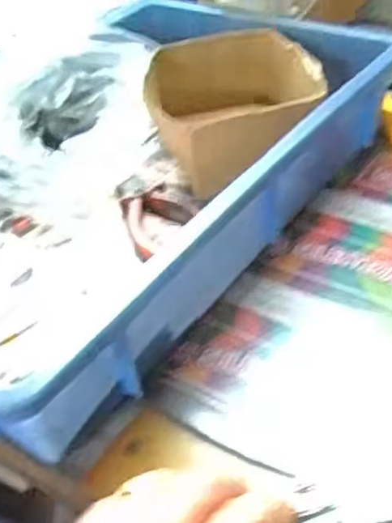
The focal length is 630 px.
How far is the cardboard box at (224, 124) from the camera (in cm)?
54.0
